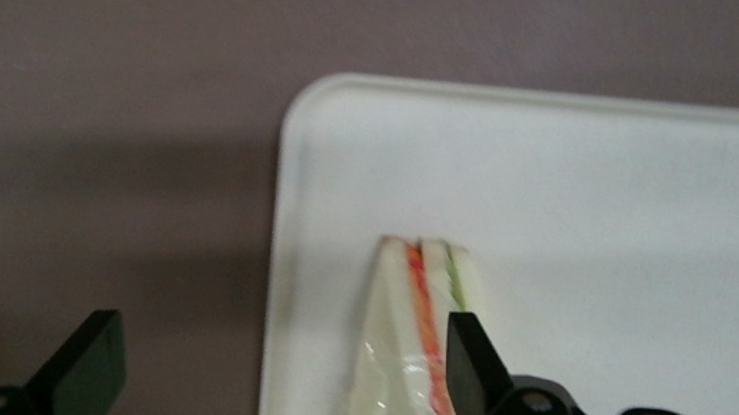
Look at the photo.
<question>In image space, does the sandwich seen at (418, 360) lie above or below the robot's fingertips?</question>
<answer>Below</answer>
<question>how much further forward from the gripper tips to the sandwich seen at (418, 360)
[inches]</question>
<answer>3.6 inches</answer>
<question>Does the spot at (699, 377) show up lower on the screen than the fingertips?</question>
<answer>Yes</answer>
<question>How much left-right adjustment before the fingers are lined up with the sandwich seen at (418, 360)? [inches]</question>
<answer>2.2 inches right</answer>
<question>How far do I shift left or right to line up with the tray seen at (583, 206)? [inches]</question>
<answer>5.7 inches right</answer>
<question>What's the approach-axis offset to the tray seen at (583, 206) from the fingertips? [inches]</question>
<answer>4.9 inches</answer>
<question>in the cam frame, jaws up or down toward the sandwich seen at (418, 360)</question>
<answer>Down</answer>
